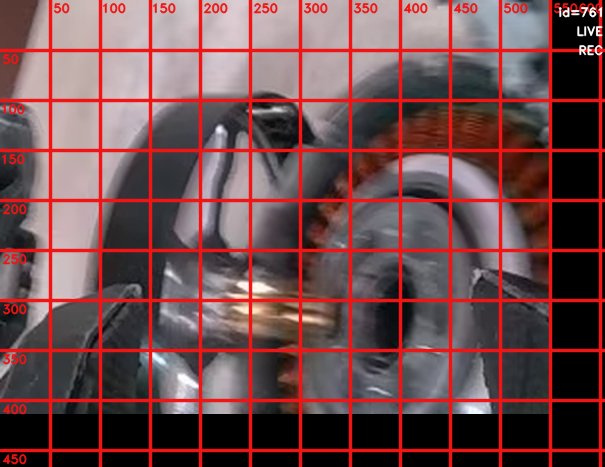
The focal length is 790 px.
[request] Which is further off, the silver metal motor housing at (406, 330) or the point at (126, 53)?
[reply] the point at (126, 53)
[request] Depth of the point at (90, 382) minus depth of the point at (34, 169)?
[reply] -4.8 inches
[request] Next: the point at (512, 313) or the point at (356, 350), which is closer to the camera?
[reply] the point at (512, 313)
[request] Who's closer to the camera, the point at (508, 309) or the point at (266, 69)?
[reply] the point at (508, 309)
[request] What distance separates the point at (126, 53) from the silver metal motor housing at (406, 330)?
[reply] 13.3 inches
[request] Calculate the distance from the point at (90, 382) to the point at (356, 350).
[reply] 3.4 inches
